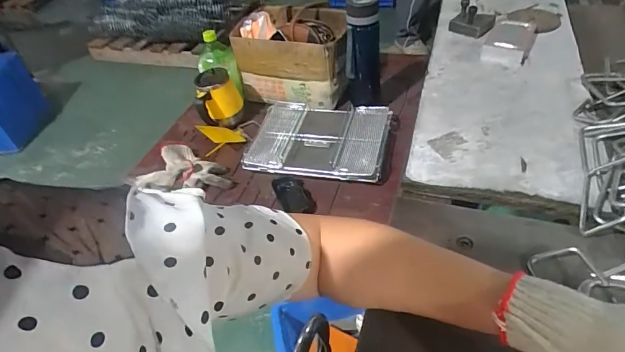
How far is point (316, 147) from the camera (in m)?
0.905
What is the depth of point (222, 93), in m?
0.967
